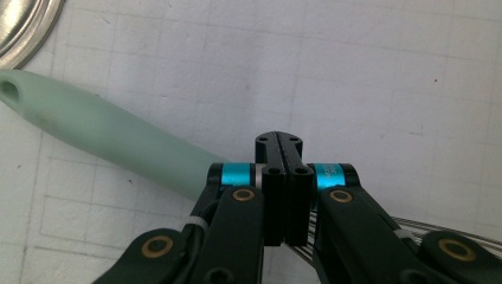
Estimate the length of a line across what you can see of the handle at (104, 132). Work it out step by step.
Actual size ~ 2.5 cm
Opposite edges: (94, 155), (117, 106)
Size in pixels = sqrt((117 - 94)**2 + (155 - 106)**2) = 54 px
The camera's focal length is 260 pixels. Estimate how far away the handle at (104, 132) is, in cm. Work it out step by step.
Distance from the camera = focal length * actual size / size in pixels = 260 * 2.5 / 54 = 12.0 cm
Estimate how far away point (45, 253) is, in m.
0.13
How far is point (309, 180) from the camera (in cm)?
7.2
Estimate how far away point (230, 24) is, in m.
0.13
